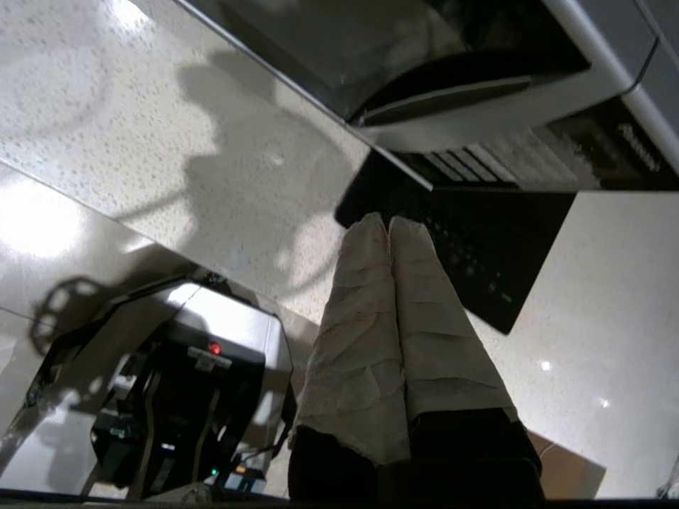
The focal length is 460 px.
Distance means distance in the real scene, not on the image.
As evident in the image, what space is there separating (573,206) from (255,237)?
1.571ft

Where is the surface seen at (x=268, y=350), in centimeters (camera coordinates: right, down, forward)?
(-16.7, 22.9, 109.2)

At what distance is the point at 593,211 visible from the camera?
683 mm

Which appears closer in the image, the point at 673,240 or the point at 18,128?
the point at 18,128

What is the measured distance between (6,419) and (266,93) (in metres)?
1.095

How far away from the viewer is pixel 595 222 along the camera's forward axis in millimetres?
692

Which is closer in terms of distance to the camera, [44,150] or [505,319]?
[44,150]

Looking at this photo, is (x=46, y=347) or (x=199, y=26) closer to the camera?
(x=199, y=26)

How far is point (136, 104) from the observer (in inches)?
14.27

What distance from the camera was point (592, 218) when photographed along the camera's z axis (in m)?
0.687

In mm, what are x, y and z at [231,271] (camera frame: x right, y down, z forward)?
(-97, 16, 420)

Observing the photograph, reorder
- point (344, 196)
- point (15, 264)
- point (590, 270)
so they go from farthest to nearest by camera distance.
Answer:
point (15, 264) > point (590, 270) > point (344, 196)

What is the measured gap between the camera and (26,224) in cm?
101.8

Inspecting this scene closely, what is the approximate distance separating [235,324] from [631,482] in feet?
2.824

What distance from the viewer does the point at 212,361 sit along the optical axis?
104.2 cm

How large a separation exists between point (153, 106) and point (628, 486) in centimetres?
102.1

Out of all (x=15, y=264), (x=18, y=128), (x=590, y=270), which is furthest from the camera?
(x=15, y=264)

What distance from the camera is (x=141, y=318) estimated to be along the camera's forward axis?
0.992 meters

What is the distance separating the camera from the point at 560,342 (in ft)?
2.303

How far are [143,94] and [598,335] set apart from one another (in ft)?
2.432

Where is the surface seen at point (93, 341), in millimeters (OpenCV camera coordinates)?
(-515, 182, 961)

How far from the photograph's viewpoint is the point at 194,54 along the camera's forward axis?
37.8 centimetres

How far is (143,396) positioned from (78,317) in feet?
0.899
